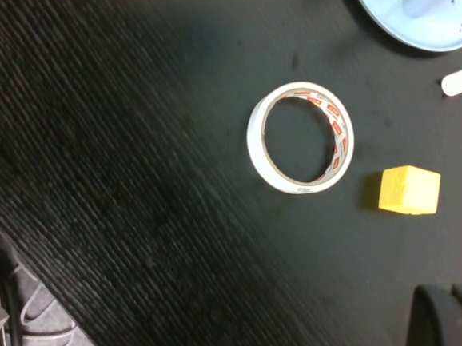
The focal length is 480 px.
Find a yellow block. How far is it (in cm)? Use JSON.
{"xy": [409, 191], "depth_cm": 44.9}
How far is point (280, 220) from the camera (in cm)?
43.9
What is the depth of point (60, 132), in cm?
37.3
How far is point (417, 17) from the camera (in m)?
0.52
